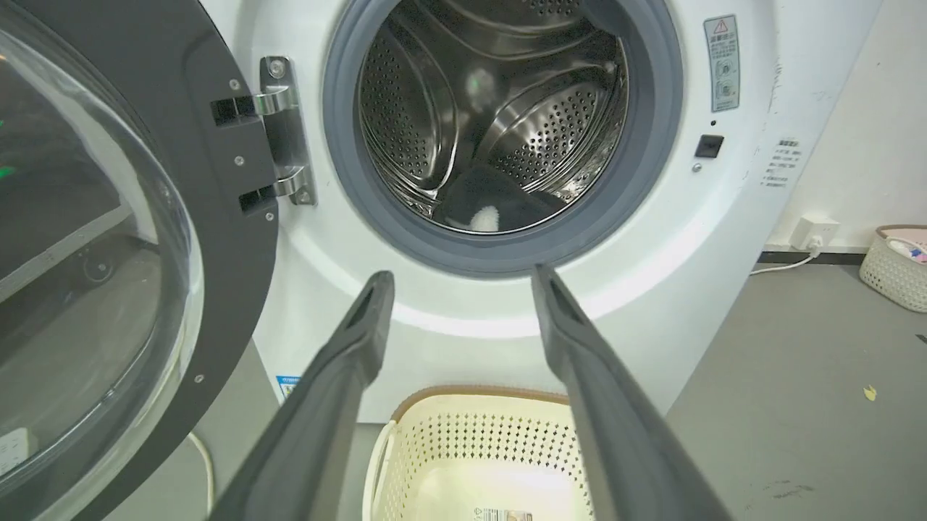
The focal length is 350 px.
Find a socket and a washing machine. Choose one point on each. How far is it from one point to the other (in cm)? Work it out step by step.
Socket: at (815, 225), depth ≈ 94.6 cm
Washing machine: at (281, 131), depth ≈ 33.3 cm
Difference in the image plane ≈ 116.7 cm
Depth difference = 94.6 - 33.3 = 61.3 cm
Straight-line distance = √(difference in the image plane² + depth difference²) = √(116.7² + 61.3²) = 131.8 cm
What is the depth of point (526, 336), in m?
0.46
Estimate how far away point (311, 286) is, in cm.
41.7
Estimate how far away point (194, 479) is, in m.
0.51
